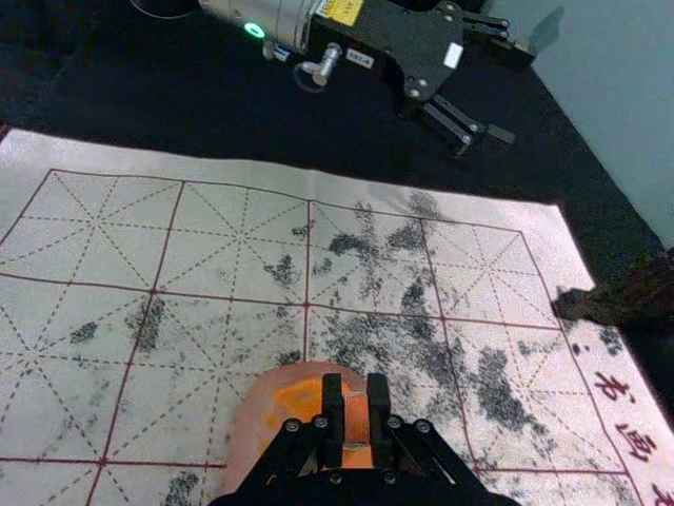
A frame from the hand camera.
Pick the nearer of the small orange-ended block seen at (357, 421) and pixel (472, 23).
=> the small orange-ended block seen at (357, 421)
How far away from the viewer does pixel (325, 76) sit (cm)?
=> 25.6 centimeters
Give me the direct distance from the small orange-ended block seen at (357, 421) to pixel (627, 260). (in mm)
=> 349 millimeters
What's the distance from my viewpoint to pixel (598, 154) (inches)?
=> 19.5 inches
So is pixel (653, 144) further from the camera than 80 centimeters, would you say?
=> no
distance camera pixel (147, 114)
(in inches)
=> 14.6 inches
